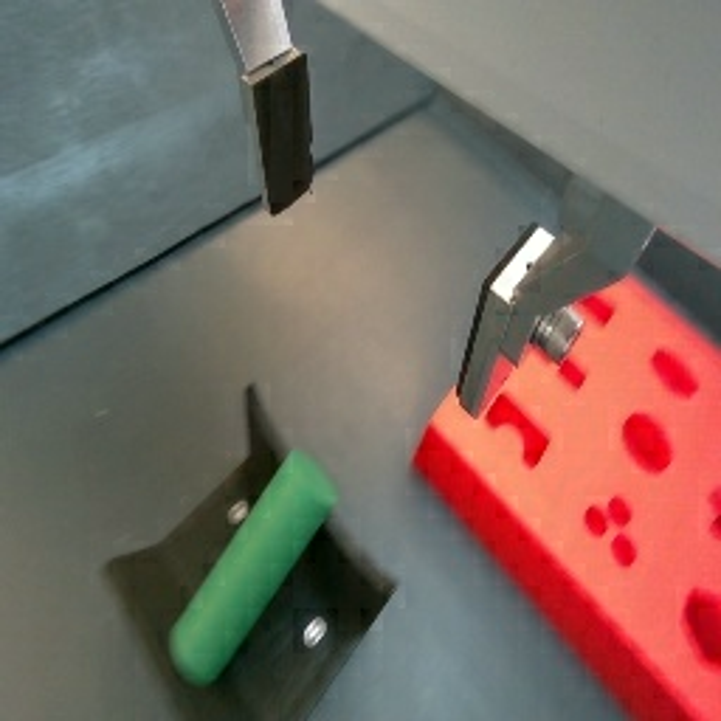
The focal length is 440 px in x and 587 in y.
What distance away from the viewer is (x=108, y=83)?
1.159 feet

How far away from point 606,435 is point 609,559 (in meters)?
0.072

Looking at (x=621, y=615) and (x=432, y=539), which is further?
(x=432, y=539)

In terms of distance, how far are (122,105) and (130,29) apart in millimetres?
49

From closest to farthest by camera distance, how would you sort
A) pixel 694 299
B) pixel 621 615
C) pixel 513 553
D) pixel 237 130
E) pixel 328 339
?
1. pixel 621 615
2. pixel 513 553
3. pixel 328 339
4. pixel 237 130
5. pixel 694 299

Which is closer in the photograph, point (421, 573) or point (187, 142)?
point (421, 573)

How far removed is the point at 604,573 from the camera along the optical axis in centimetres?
26.9

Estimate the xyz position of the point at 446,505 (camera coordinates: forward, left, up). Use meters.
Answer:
(0.327, -0.070, -0.081)

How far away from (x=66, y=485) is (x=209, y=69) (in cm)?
29.2

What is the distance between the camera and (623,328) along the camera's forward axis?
36.9 cm

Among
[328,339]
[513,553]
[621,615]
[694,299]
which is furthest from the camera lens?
[694,299]

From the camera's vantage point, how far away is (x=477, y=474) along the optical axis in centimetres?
28.8

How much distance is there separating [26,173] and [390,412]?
30.7cm

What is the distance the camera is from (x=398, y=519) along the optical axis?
31.7 cm

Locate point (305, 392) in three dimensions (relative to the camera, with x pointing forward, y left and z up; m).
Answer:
(0.351, 0.037, -0.020)

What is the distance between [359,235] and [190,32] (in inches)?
8.02

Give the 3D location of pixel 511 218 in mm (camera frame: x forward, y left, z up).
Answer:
(488, -177, 119)

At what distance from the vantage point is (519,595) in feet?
1.004

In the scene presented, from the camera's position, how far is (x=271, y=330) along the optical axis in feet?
1.221

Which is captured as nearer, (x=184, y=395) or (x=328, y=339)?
(x=184, y=395)

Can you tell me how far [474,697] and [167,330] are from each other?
0.981ft

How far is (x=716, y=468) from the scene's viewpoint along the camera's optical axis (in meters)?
0.319

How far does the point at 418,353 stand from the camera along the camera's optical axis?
1.266ft
